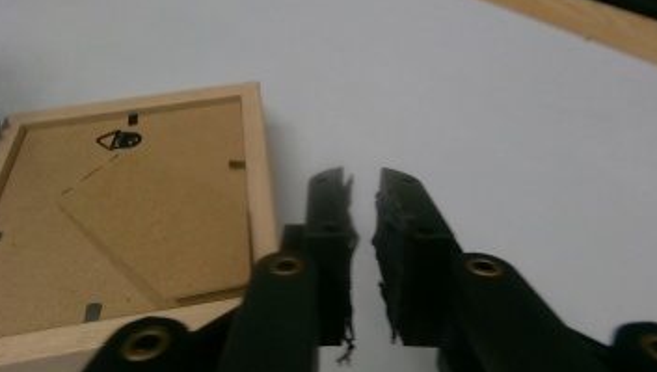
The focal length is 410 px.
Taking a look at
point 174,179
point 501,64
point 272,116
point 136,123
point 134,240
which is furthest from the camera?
point 501,64

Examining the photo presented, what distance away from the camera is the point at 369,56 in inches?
10.35

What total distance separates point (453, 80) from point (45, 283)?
227 millimetres

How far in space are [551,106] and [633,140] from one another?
1.69 inches

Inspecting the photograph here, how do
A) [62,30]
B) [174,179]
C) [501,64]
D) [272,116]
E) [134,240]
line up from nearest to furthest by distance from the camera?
1. [134,240]
2. [174,179]
3. [272,116]
4. [501,64]
5. [62,30]

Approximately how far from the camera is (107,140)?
0.593 feet

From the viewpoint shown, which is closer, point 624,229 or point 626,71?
point 624,229

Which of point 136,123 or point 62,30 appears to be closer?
point 136,123

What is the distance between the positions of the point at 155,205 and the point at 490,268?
126 mm

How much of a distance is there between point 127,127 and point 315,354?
16.6 centimetres

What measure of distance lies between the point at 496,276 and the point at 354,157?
0.143 m

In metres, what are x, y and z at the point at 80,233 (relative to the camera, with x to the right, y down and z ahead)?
(-0.093, 0.018, 0.150)

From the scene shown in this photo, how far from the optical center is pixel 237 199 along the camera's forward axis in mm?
158

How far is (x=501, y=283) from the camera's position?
0.222 feet

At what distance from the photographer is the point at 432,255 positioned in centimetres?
7.6

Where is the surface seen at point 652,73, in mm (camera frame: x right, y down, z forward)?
(196, -68, 246)

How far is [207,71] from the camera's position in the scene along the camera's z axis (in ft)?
0.839

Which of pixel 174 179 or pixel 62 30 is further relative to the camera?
pixel 62 30

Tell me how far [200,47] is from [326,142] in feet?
0.412

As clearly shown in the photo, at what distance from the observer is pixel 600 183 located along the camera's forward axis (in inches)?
7.70

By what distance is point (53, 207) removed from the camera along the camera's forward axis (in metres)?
0.158

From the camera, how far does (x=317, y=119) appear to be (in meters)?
0.227

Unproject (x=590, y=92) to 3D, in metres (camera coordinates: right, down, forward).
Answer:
(0.153, -0.055, 0.237)
